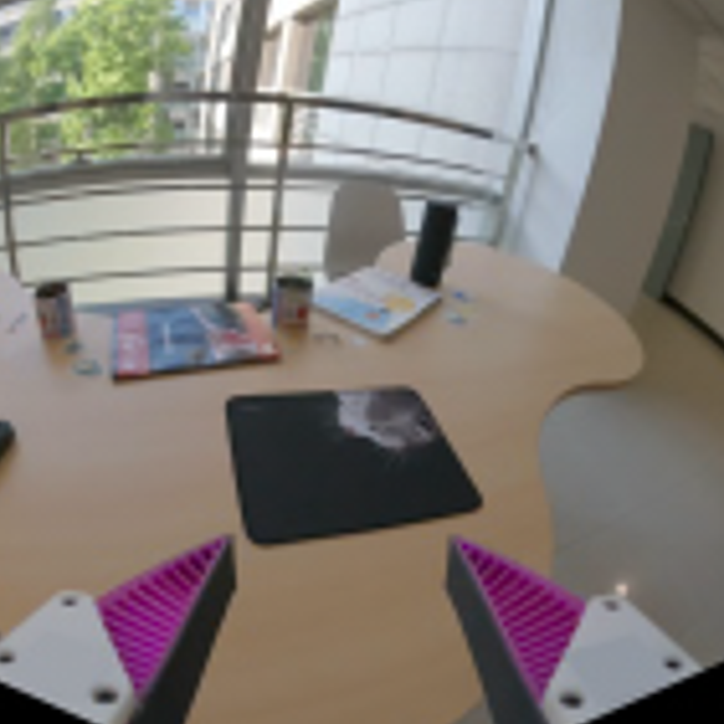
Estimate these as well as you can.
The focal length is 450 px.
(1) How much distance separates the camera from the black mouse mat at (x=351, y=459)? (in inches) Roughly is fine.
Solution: 22
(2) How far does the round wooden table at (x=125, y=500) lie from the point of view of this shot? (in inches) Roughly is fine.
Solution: 17
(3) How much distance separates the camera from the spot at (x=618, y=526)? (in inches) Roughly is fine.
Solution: 60
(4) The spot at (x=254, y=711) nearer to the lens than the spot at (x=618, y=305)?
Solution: yes
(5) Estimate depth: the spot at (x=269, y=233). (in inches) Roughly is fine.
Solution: 81
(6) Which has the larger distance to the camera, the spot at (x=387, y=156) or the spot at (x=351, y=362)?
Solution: spot at (x=387, y=156)
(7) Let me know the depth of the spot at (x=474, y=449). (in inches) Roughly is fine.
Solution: 25
